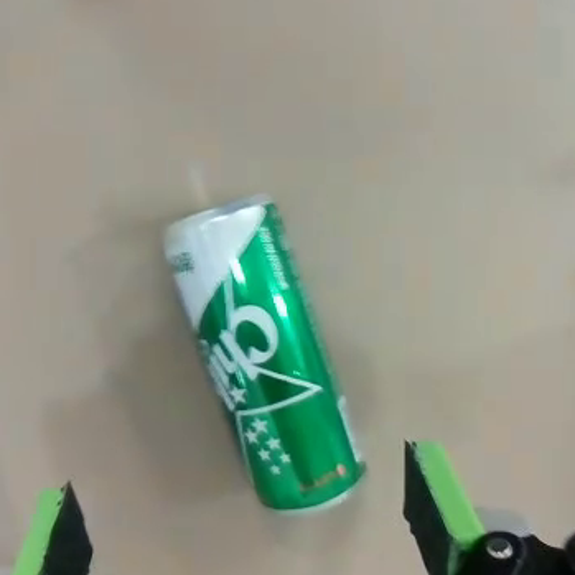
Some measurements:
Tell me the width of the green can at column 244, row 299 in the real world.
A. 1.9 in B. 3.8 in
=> A.
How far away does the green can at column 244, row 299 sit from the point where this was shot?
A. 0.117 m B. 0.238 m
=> B.
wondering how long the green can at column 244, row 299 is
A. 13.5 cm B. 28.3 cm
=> A.
